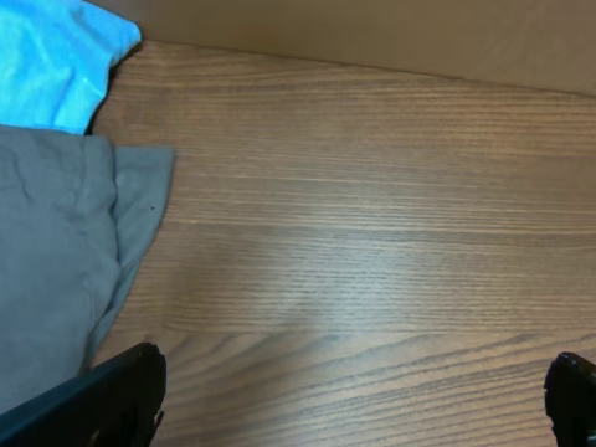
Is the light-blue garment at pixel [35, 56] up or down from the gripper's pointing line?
Up.
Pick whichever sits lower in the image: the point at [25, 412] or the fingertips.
The point at [25, 412].
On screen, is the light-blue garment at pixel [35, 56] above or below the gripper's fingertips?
Above.
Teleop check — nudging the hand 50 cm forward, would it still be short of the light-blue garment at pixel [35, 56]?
No.
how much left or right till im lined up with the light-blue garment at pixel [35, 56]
0.249 m left.
